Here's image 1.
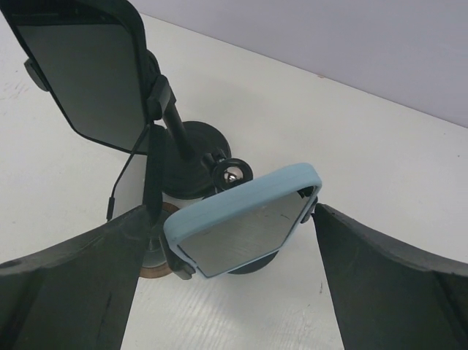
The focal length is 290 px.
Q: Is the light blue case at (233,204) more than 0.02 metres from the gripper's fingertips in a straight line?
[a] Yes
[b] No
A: [a] Yes
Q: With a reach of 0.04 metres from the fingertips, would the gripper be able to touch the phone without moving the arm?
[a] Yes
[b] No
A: [a] Yes
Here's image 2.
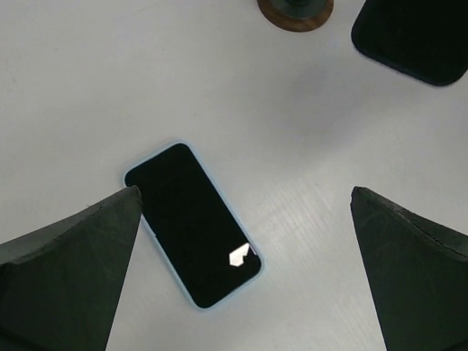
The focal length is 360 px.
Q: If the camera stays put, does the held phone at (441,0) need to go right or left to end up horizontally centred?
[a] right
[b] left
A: [b] left
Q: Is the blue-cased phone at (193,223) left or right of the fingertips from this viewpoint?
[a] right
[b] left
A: [b] left
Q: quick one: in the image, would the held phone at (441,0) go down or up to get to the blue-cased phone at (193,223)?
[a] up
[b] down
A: [b] down
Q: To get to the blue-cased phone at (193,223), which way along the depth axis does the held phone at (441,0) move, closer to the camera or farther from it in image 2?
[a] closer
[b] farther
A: [b] farther
